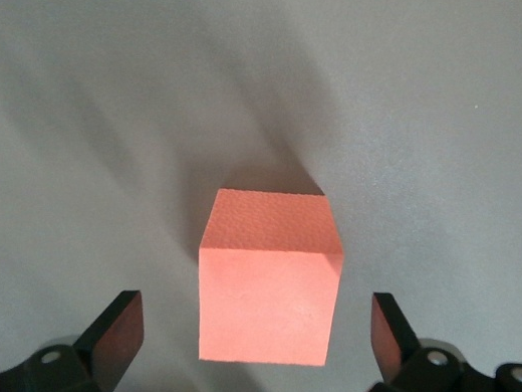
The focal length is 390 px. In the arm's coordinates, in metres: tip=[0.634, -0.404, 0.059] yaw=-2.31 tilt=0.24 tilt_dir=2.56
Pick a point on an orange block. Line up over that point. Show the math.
Orange block: at (270, 247)
Going straight down, the gripper lands at: (257, 306)
Gap right in the image ≈ 0.008 m
Gap up in the image ≈ 0.027 m
Image right, in the arm's axes = (cos(yaw), sin(yaw)) = (cos(-2.31), sin(-2.31)) = (-0.674, -0.739)
Image up, in the arm's axes = (-sin(yaw), cos(yaw)) = (0.739, -0.674)
Move = gap right · image right + gap up · image up = 0.008 · (-0.674, -0.739) + 0.027 · (0.739, -0.674) = (0.015, -0.024) m
New position = tip + move = (0.634, -0.404) + (0.015, -0.024) = (0.649, -0.428) m
Length of the move = √(0.015² + (-0.024)²) = 0.028 m
Lined up before moving (within 0.02 m)? 0.028 ≥ 0.02, so no
